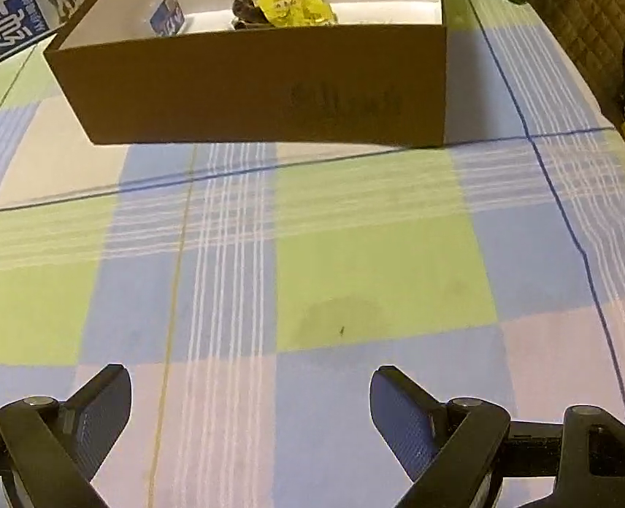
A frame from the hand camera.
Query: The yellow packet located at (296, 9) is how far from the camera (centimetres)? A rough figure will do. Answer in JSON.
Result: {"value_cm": 55}
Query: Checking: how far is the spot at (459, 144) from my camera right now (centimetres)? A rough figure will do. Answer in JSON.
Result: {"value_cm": 45}
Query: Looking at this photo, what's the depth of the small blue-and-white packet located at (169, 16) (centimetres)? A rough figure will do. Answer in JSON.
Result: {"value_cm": 58}
